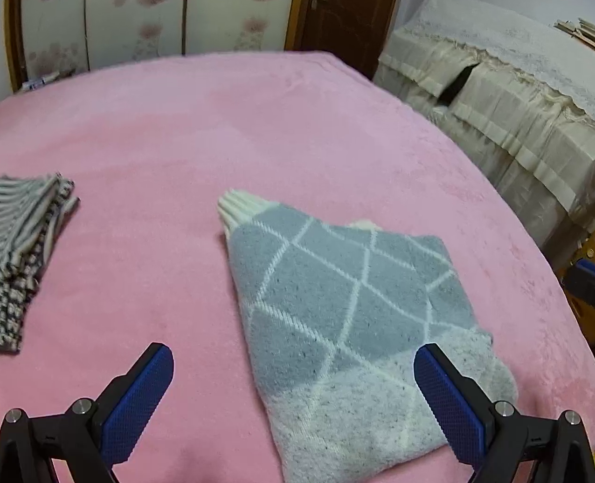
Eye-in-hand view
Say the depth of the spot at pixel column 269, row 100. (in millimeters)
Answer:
Close to 678mm.
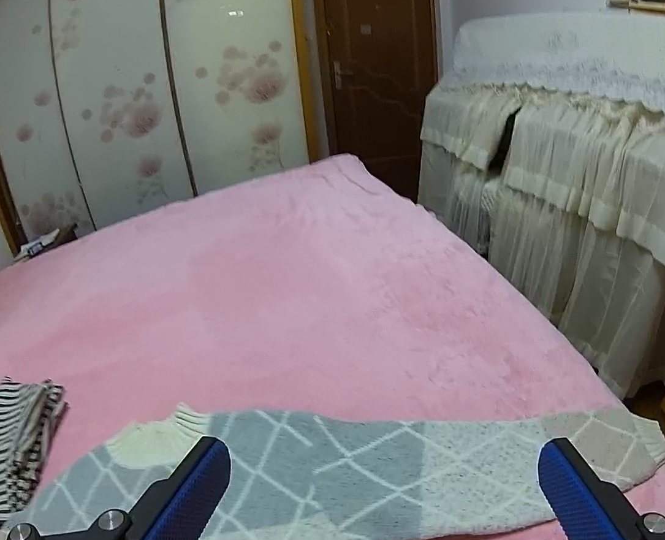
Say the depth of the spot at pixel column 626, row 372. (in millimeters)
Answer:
Close to 791mm.
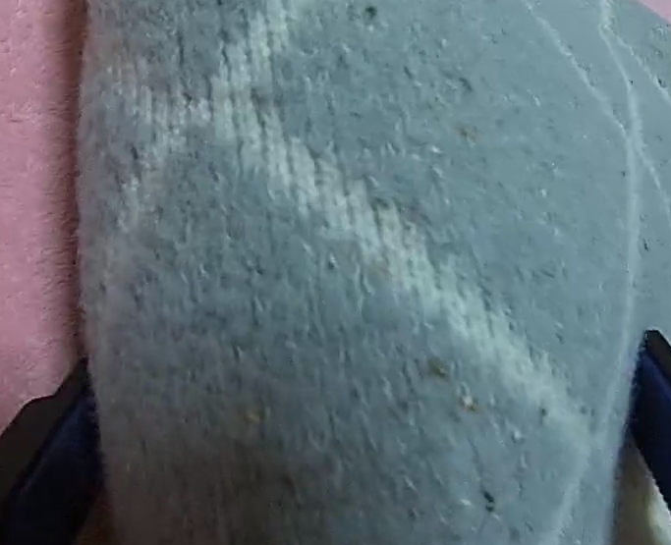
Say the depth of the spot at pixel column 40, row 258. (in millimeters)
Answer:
Close to 105mm.
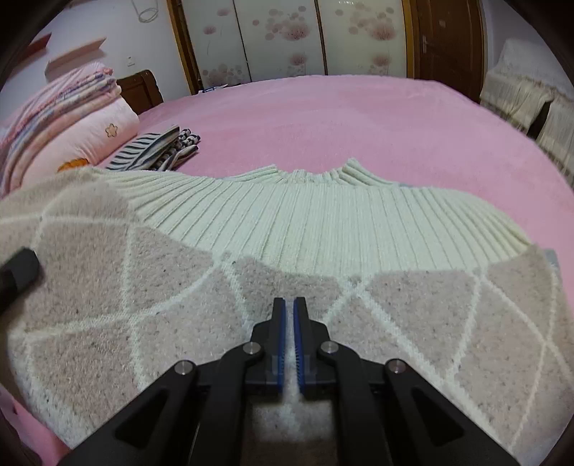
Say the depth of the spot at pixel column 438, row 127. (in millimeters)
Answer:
Close to 290mm.
